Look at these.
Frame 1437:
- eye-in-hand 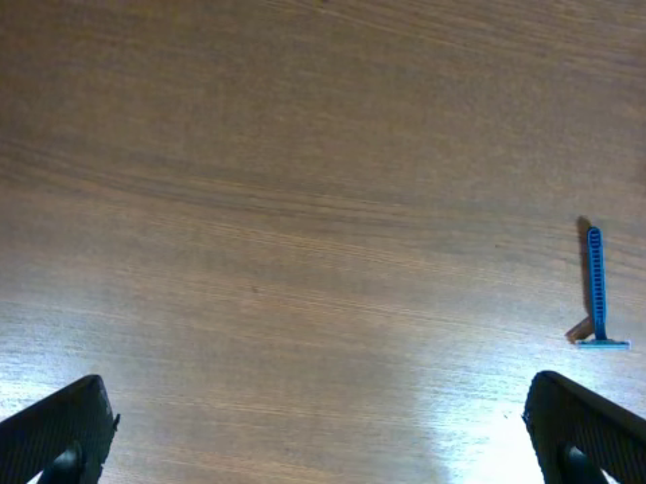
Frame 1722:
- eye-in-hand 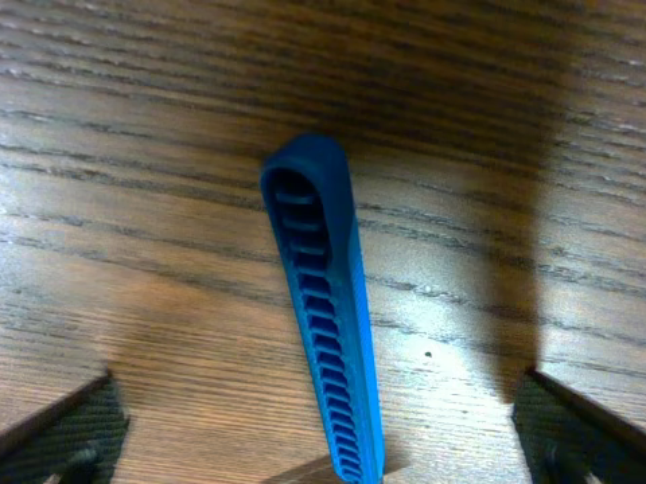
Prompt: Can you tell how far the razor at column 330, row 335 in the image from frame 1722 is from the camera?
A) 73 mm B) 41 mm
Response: A) 73 mm

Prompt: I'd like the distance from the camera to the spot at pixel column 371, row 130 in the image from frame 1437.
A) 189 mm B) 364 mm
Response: B) 364 mm

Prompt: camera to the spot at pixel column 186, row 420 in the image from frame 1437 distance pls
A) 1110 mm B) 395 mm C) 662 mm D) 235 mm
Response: B) 395 mm

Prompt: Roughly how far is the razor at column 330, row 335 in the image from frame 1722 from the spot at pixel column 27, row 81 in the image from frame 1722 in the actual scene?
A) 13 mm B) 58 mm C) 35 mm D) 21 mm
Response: B) 58 mm

